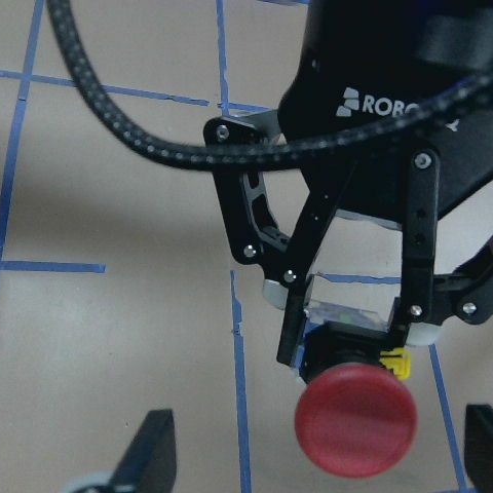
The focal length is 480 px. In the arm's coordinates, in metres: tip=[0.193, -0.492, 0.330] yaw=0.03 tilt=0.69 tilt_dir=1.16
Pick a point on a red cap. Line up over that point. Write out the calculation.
Red cap: at (354, 416)
Going straight down, the gripper lands at: (316, 418)
Gap right in the picture ≈ 0.008 m
Gap up in the picture ≈ -0.001 m
Picture right, in the arm's axes = (cos(yaw), sin(yaw)) = (cos(0.03), sin(0.03)) = (1.000, 0.030)
Picture up, in the arm's axes = (-sin(yaw), cos(yaw)) = (-0.030, 1.000)
Move = gap right × picture right + gap up × picture up = 0.008 × (1.000, 0.030) + (-0.001) × (-0.030, 1.000) = (0.008, -0.001) m
New position = tip + move = (0.193, -0.492) + (0.008, -0.001) = (0.201, -0.493) m
Distance to move = √(0.008² + (-0.001)²) = 0.008 m
Lined up already (within 0.02 m)? 0.008 < 0.02, so yes
